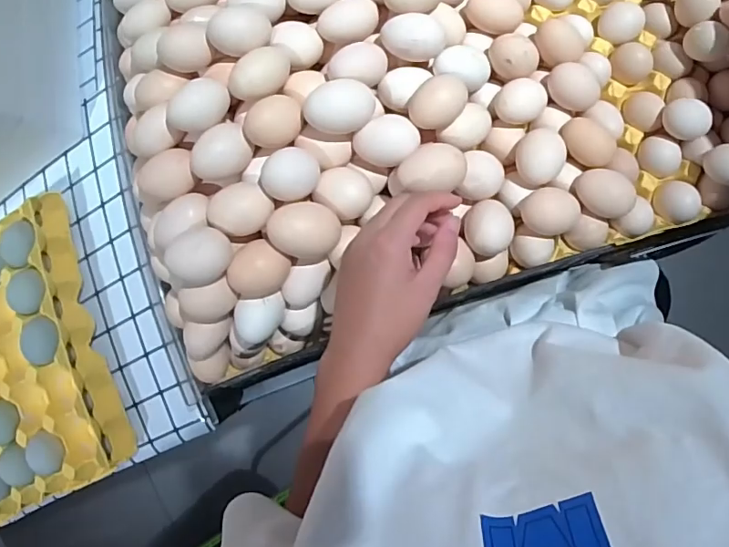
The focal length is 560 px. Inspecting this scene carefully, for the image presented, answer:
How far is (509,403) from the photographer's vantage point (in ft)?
1.035

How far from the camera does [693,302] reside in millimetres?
1323

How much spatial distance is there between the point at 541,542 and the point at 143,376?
478 millimetres

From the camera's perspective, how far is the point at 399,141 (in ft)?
1.443

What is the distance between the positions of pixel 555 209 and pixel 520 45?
0.495ft

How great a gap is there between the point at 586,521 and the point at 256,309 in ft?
1.061

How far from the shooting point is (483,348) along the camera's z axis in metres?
0.358

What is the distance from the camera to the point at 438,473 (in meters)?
0.257

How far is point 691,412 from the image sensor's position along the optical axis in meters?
0.224

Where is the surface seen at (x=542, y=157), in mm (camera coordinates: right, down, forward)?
(146, -102, 455)

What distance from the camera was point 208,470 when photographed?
1.372 meters

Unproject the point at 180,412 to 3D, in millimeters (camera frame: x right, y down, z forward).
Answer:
(-203, 133, 562)

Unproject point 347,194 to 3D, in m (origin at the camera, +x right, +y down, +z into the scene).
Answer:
(-0.016, -0.063, 0.446)

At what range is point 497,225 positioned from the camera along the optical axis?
457 millimetres

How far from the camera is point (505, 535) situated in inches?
8.37
